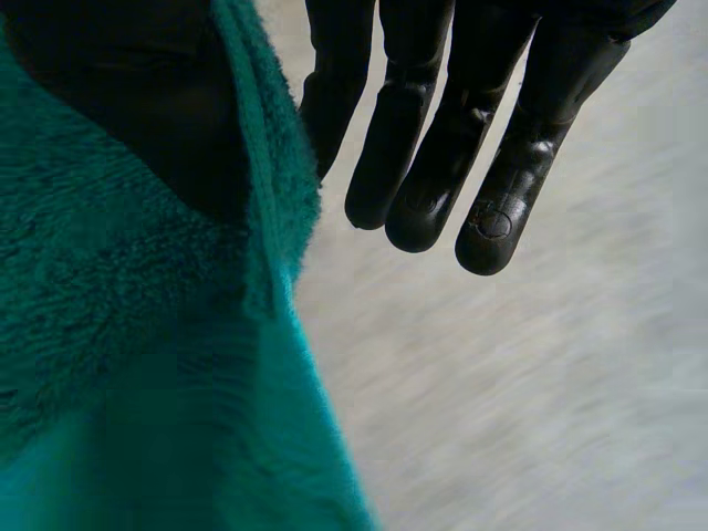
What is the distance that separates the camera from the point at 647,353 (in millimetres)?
683

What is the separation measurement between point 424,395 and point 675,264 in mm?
483

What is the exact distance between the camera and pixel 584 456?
0.64 metres

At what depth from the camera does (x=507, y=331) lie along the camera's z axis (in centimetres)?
62.8

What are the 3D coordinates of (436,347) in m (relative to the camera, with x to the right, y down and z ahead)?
(0.118, 0.118, 0.596)

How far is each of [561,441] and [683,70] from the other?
0.65m

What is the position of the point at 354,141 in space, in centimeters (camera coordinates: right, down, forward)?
(0.6, -16.5, 59.4)

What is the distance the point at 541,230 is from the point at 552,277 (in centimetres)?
7.2

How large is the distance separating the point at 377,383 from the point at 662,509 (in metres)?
0.51

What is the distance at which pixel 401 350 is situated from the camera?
58.4 cm

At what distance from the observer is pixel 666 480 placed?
0.67 metres

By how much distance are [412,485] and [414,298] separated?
0.25m

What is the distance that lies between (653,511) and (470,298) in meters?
0.45

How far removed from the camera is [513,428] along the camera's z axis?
0.62 metres

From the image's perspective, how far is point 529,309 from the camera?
0.64 meters

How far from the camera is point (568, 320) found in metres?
0.65

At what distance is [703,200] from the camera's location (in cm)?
72.5

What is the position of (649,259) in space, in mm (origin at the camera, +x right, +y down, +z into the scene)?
(484, -4, 697)
